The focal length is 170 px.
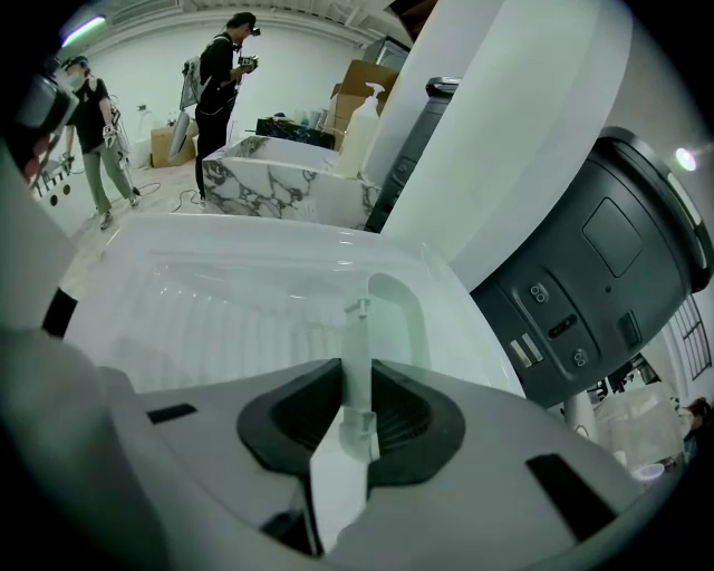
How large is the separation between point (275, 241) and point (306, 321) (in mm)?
100

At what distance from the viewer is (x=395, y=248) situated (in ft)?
0.84

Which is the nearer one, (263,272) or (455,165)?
(263,272)

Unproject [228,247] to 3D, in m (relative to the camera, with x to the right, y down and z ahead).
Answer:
(-0.142, -0.036, 0.158)

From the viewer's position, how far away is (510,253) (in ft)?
1.09

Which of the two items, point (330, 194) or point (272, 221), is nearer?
point (272, 221)

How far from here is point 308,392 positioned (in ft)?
0.24

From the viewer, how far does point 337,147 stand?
974 mm

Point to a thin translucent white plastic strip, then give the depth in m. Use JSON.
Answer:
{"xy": [357, 336], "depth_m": 0.109}

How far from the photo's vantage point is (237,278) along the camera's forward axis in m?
0.15

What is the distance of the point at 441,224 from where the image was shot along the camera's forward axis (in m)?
0.27

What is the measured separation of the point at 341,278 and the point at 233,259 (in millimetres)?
123

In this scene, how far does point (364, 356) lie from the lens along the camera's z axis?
4.02 inches

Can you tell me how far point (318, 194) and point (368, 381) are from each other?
0.43m

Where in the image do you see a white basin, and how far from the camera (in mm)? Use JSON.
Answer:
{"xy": [224, 300], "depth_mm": 133}

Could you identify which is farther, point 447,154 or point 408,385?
point 447,154

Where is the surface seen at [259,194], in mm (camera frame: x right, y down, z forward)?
(-238, -207, 351)

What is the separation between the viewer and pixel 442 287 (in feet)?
0.76

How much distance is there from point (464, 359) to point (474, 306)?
0.276 feet
